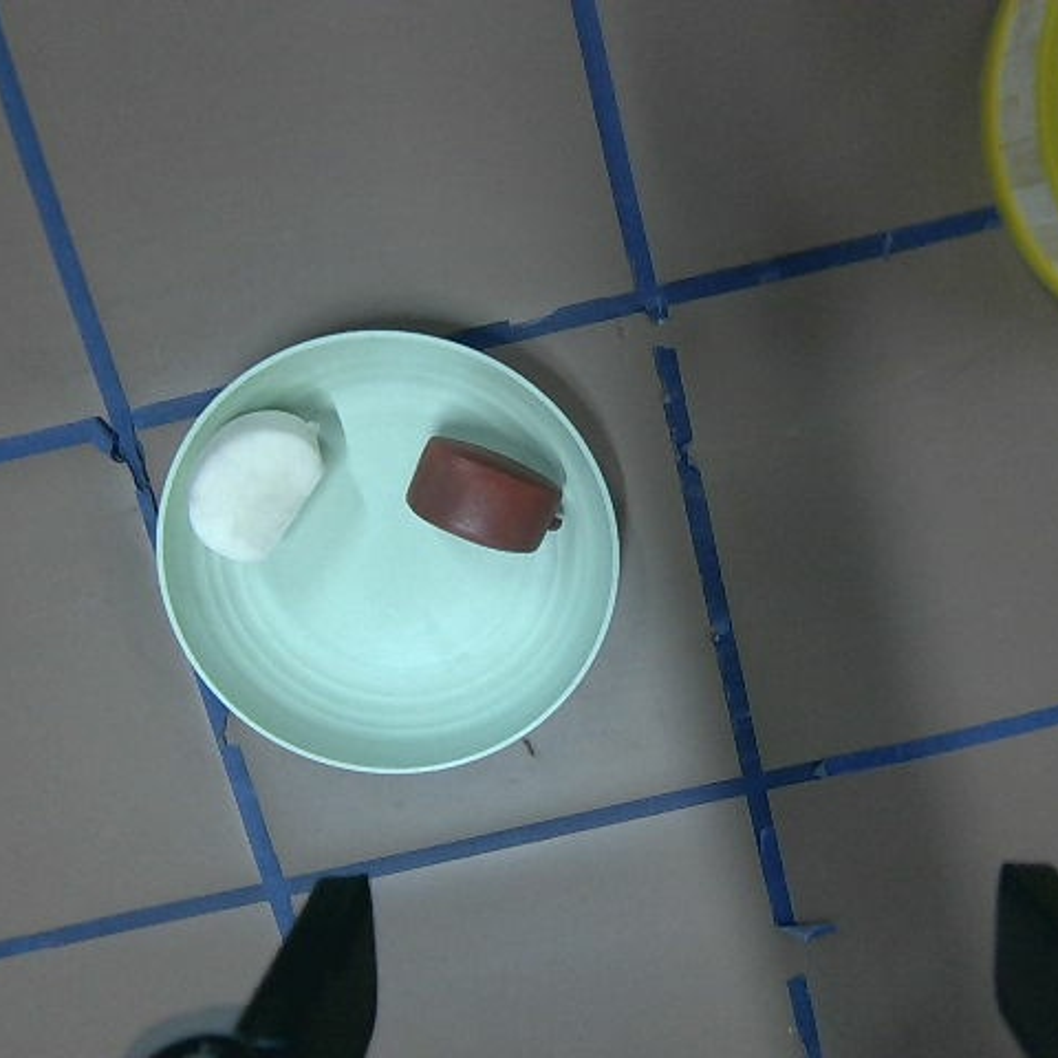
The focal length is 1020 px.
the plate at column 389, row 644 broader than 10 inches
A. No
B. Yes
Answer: A.
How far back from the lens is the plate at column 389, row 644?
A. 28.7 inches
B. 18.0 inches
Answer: B.
